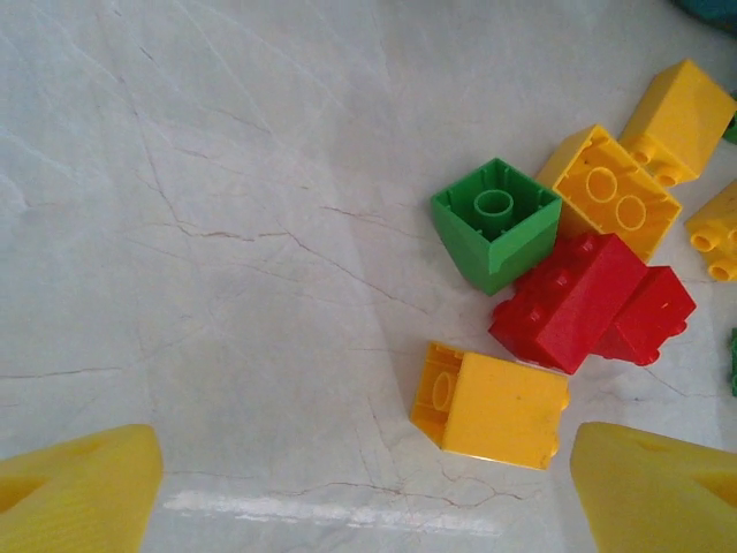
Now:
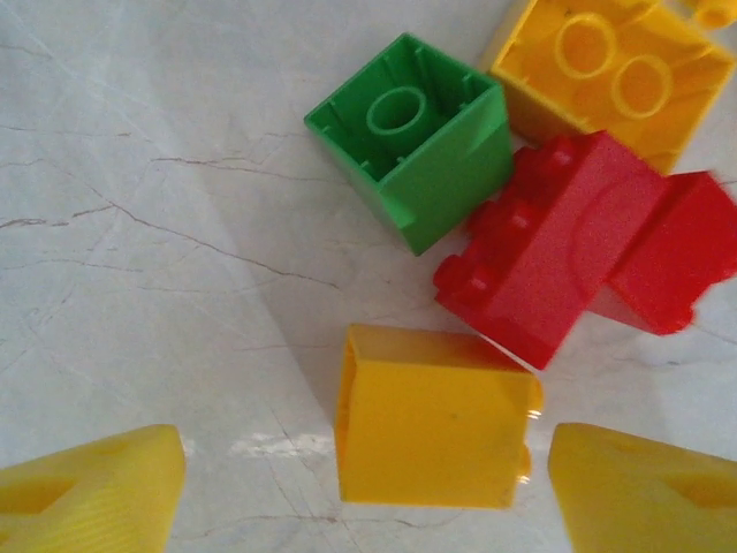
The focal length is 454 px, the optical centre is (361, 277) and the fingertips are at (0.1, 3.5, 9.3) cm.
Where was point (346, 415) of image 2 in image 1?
[426, 402]
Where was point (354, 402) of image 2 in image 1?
[459, 379]
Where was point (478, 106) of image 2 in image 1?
[550, 208]
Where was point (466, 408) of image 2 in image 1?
[527, 394]
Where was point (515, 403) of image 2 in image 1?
[555, 396]
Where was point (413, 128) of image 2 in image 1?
[507, 214]
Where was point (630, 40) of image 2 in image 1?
[624, 185]
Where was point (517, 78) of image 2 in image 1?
[565, 196]
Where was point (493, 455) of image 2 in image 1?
[540, 429]
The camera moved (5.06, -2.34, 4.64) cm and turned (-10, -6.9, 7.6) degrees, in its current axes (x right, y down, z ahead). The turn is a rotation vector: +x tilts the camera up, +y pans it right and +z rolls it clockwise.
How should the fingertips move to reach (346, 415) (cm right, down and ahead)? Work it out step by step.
Match in image 1: (426, 402)
Lens distortion: small
With the camera's turn undone = (426, 402) rotated by (10, 6.9, -7.6) degrees = (491, 309)
Disparity in x = 491 - 346 = 145 px
Pixels from centre = 491 - 361 = 130 px
Depth = (focal length × move right - pixels from centre × move ahead) / disparity = (454 × 5.06 - 130 × 4.64) / 145 = (2297.24 - 603.2) / 145 = 1694.04 / 145 = 11.7 cm
Right of the camera = (x - centre x) × depth / focal length = (346 - 361) × 11.7 / 454 = -0.4 cm
Down from the camera = (y - centre y) × depth / focal length = (415 - 277) × 11.7 / 454 = 3.6 cm
From the fingertips = (right, down, depth) - fingertips = (-0.4, 3.6, 11.7) - (0.1, 3.5, 9.3) = (-0.5, 0.1, 2.4) cm
Between the fingers? no
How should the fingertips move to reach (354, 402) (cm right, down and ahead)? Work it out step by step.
Match in image 1: (459, 379)
Lens distortion: small
With the camera's turn undone = (459, 379) rotated by (10, 6.9, -7.6) degrees = (523, 283)
Disparity in x = 523 - 354 = 169 px
Pixels from centre = 523 - 361 = 162 px
Depth = (focal length × move right - pixels from centre × move ahead) / disparity = (454 × 5.06 - 162 × 4.64) / 169 = (2297.24 - 751.68) / 169 = 1545.56 / 169 = 9.1 cm
Right of the camera = (x - centre x) × depth / focal length = (354 - 361) × 9.1 / 454 = -0.1 cm
Down from the camera = (y - centre y) × depth / focal length = (402 - 277) × 9.1 / 454 = 2.5 cm
From the fingertips = (right, down, depth) - fingertips = (-0.1, 2.5, 9.1) - (0.1, 3.5, 9.3) = (-0.2, -1.0, -0.2) cm
Between the fingers? yes
